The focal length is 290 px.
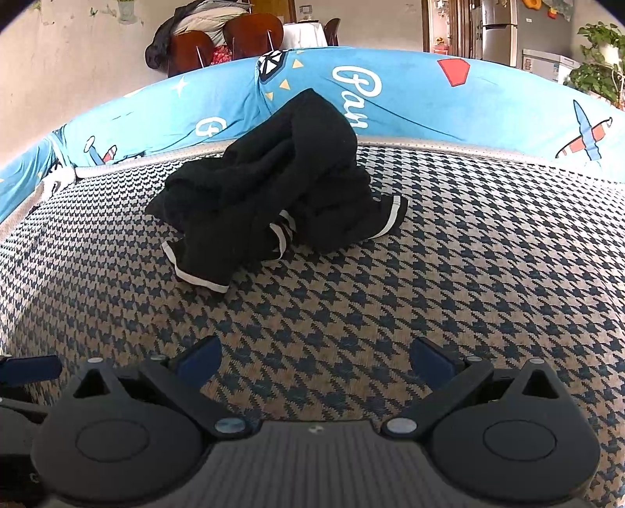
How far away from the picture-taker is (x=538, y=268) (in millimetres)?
226

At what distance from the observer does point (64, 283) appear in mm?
285

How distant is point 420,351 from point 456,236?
199mm

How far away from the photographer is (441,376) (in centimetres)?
9.5

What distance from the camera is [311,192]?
25.6cm

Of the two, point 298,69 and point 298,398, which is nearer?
point 298,398

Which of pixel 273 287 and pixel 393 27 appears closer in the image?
pixel 273 287

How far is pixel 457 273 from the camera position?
237 millimetres

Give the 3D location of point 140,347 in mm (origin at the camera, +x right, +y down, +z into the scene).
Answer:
(-147, 65, 208)

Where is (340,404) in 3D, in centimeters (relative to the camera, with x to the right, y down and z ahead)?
(1.6, 8.2, 16.5)

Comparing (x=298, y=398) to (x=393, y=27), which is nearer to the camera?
(x=298, y=398)

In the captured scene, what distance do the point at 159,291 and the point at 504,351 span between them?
0.305 m

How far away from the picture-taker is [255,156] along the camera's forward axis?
0.267 metres

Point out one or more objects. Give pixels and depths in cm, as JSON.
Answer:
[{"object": "houndstooth sofa seat", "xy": [469, 253], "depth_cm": 25.3}, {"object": "crumpled black garment", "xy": [273, 195], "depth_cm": 23.5}, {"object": "blue backrest", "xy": [429, 102], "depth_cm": 40.3}]

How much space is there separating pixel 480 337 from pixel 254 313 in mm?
176

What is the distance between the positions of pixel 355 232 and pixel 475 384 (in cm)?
21.0

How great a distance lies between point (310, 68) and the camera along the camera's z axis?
1.374ft

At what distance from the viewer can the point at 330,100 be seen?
1.444ft
